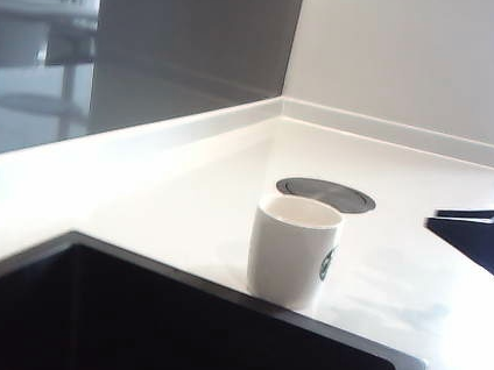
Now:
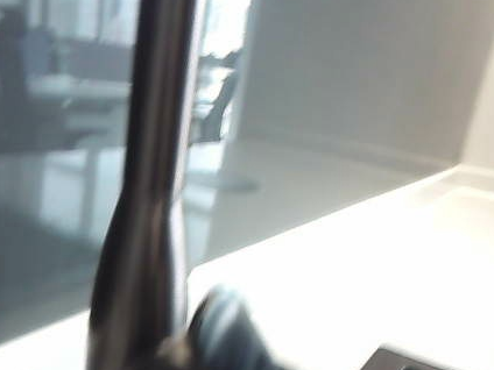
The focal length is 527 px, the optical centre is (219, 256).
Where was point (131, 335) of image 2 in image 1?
out of view
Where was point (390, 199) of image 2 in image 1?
[168, 123]
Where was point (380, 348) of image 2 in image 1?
[68, 229]
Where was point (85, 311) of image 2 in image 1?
out of view
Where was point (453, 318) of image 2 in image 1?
[155, 213]
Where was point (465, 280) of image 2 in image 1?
[197, 188]
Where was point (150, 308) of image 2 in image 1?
out of view
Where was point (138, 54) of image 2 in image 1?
out of view
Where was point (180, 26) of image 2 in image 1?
out of view
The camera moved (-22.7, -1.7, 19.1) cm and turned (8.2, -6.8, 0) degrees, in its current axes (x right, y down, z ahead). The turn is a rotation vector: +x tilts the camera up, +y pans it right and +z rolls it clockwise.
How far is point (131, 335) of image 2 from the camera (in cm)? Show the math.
In image 1: out of view, so can't triangulate
Estimated depth ≈ 20.4 cm
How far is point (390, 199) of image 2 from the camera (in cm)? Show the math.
In image 1: (168, 123)
Lens distortion: small
Corrected for the turn = (168, 123) rotated by (-8.2, 6.8, 0) degrees = (231, 201)
Disparity in x = 231 - 390 = -159 px
Pixels from centre = 231 - 219 = 12 px
Depth = (focal length · move right - pixels from centre · move ahead) / disparity = (527 · (-22.7) - 12 · 19.1) / (-159) = (-11962.9 - 229.2) / (-159) = -12192.1 / (-159) = 76.7 cm
